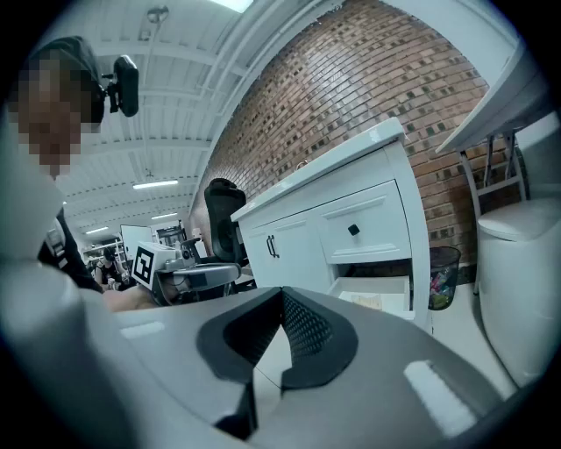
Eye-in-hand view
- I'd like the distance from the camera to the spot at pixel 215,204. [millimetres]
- Approximately 1009 mm.
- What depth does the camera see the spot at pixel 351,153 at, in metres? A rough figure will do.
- Approximately 0.31 m.
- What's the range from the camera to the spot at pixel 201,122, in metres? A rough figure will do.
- Approximately 1.84 m.
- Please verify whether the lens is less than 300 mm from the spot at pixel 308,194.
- Nope.
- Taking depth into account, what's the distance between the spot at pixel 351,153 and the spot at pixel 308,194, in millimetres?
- Approximately 221 mm.
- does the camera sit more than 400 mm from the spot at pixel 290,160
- Yep.
